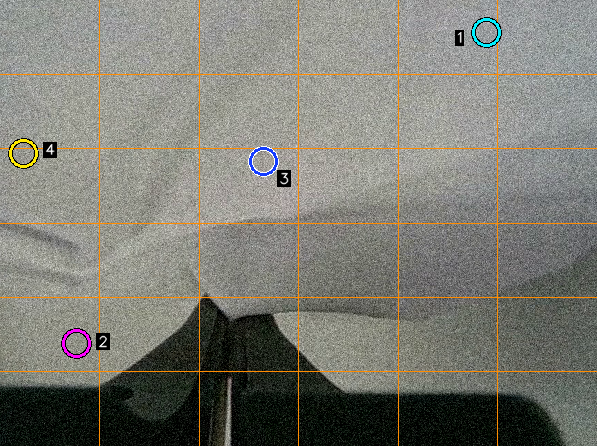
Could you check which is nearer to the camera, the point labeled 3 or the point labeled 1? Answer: The point labeled 1
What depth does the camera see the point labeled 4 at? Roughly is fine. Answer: Roughly 35 cm
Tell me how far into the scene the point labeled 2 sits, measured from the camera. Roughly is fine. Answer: Roughly 39 cm
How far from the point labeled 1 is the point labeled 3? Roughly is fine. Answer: Roughly 12 cm
